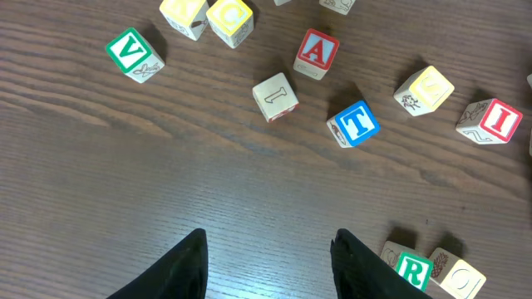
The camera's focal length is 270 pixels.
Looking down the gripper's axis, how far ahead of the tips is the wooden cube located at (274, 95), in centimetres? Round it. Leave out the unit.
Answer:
15
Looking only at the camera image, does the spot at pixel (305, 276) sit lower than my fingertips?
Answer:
yes
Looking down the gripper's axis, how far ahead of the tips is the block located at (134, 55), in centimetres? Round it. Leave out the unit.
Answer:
17
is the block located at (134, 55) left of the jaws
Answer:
yes
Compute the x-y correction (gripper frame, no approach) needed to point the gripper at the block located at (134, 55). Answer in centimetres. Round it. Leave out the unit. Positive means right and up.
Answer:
(-11, 4)
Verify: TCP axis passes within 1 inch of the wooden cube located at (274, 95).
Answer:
yes
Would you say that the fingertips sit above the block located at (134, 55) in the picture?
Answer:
no
